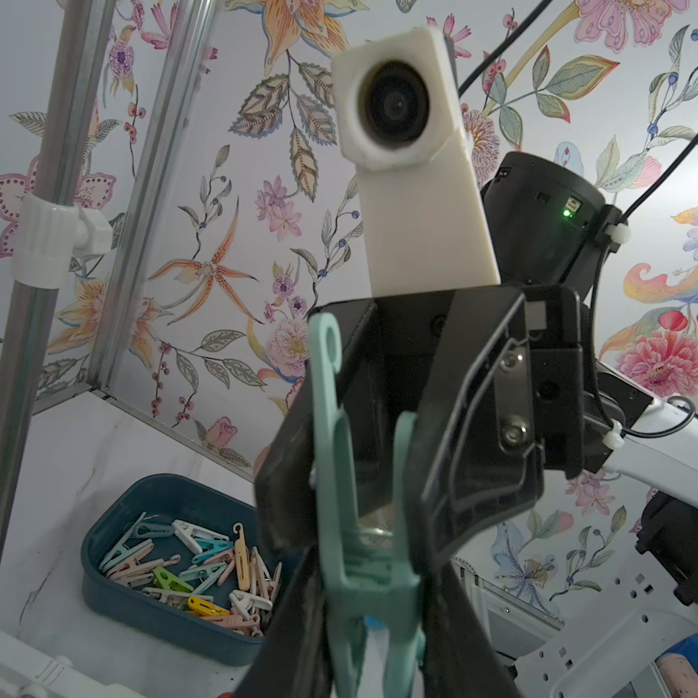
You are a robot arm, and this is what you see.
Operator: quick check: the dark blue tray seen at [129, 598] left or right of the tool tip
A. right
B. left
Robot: B
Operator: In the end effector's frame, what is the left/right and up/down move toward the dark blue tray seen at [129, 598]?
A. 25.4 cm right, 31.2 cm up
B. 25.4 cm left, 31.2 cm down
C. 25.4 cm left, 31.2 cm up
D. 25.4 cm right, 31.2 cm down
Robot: B
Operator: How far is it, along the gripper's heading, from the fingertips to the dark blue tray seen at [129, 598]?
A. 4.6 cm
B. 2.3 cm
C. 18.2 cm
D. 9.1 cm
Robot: C
